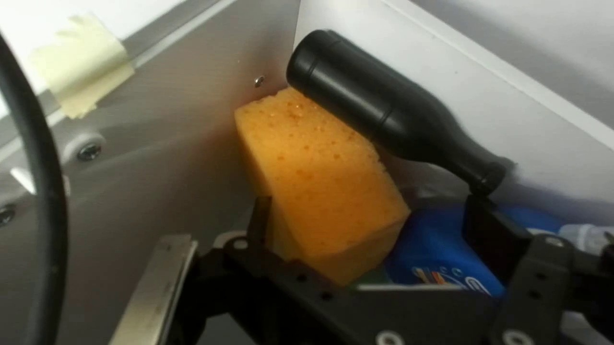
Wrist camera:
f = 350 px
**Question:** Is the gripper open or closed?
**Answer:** Open

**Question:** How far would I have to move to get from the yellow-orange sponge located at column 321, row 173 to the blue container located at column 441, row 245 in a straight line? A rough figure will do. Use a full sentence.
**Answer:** As the crow flies, the yellow-orange sponge located at column 321, row 173 to the blue container located at column 441, row 245 is 7 cm.

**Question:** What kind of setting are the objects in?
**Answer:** A corner between pale walls

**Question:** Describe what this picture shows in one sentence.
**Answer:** A black gripper is in front of a yellow-orange sponge, a black bottle and a blue bottle-like container, with pale walls around them.

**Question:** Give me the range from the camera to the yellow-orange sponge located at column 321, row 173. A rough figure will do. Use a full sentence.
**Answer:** The camera depth at the yellow-orange sponge located at column 321, row 173 is 17 cm.

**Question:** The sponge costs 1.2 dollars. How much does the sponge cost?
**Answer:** The sponge costs 1.2 dollars.

